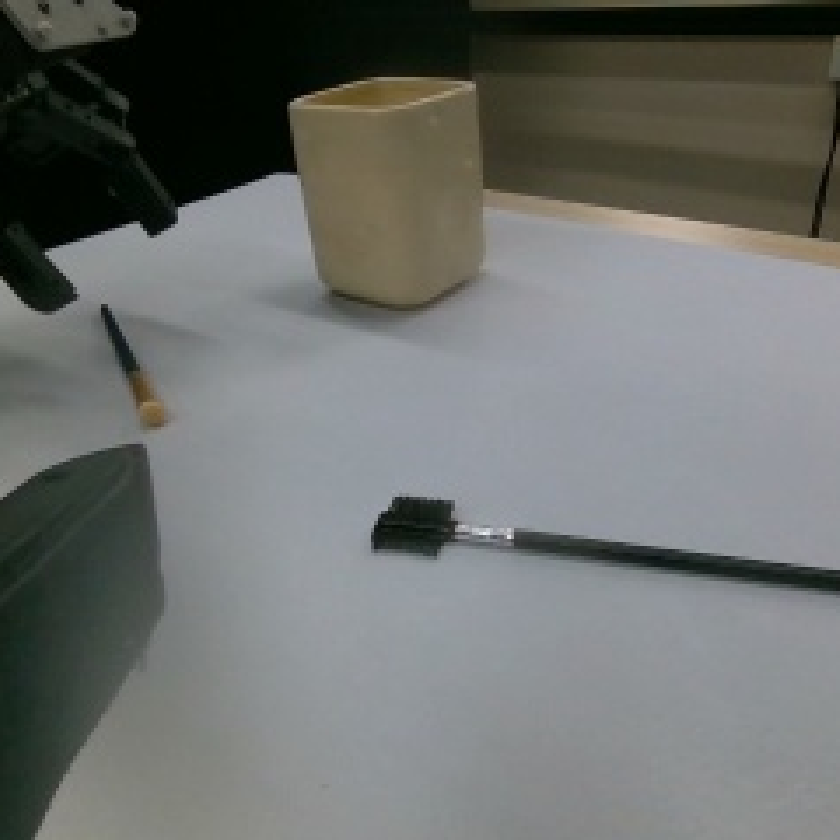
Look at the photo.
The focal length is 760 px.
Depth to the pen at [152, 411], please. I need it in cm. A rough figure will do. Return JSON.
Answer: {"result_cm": 34}
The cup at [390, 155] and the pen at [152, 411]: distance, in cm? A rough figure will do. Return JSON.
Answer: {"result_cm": 17}
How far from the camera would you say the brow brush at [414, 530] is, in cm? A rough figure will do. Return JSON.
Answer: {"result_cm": 27}
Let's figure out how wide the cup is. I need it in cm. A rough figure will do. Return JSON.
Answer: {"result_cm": 10}
